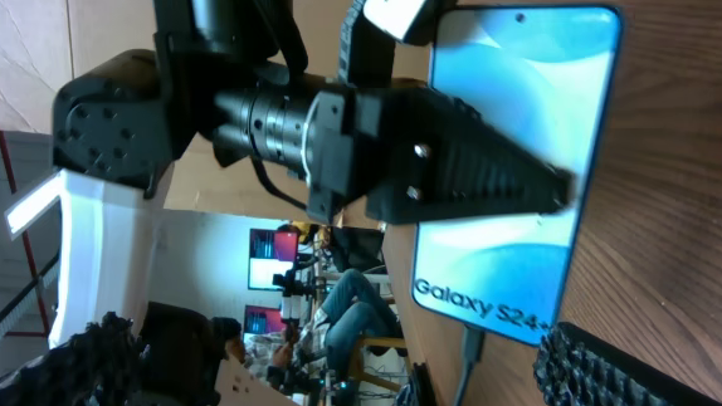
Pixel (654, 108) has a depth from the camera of 0.263 metres.
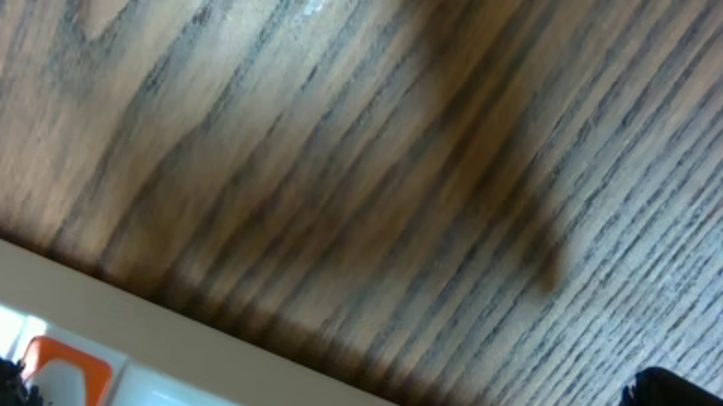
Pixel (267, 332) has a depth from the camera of 0.123 metres.
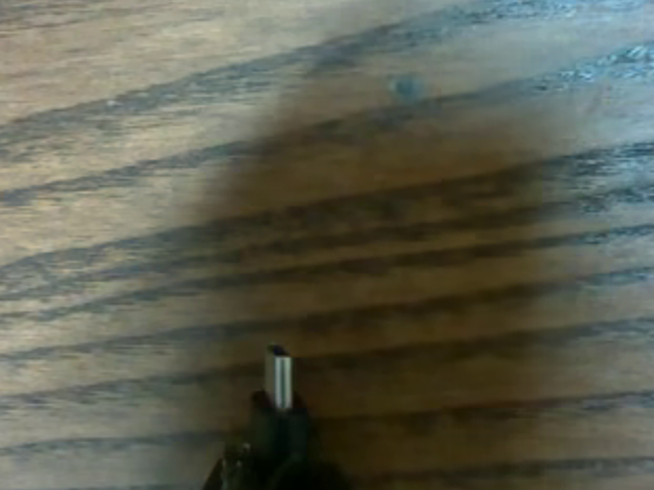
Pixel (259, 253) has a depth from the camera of 0.097 metres.
